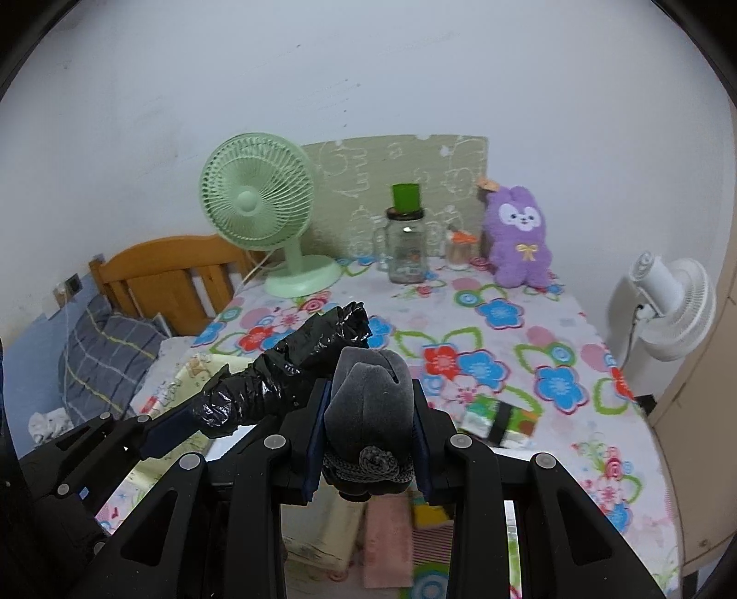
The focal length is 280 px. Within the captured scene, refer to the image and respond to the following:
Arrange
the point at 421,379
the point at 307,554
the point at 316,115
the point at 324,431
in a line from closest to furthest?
the point at 324,431, the point at 307,554, the point at 421,379, the point at 316,115

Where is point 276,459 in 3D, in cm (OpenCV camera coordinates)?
(-2.6, 4.2, 7.1)

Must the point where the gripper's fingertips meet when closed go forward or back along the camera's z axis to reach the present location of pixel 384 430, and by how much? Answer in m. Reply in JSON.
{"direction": "back", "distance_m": 0.044}

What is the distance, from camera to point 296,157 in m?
0.381

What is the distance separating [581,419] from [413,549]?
238 millimetres

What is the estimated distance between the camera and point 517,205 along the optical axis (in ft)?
1.603

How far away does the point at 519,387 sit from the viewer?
308 millimetres

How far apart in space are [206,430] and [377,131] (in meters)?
0.605

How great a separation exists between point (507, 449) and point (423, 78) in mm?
648

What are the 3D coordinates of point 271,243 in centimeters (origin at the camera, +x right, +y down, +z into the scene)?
(-17.0, -12.8, 47.9)

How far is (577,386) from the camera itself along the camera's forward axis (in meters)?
0.288

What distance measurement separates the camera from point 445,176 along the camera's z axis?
546 millimetres

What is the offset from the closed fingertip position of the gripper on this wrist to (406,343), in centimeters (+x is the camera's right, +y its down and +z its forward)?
(5.7, 0.4, 27.5)

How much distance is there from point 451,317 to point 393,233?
181mm

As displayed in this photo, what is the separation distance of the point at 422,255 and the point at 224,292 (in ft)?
1.949

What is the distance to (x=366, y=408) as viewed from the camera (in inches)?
3.41

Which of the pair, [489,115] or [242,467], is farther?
[489,115]

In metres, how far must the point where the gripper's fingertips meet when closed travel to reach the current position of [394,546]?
0.163

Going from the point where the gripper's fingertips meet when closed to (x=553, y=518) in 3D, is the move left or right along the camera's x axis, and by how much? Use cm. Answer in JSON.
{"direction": "right", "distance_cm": 4.3}

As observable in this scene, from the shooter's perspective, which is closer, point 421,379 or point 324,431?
point 324,431

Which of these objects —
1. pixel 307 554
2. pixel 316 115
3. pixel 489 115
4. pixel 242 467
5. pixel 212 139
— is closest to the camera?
pixel 242 467

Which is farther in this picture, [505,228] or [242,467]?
[505,228]

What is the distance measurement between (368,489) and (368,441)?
26 millimetres

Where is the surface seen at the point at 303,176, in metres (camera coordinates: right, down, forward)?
(-0.099, -0.219, 0.402)

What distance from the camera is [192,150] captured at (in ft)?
1.845

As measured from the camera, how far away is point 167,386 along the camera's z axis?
229mm

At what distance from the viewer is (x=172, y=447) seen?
10.7cm
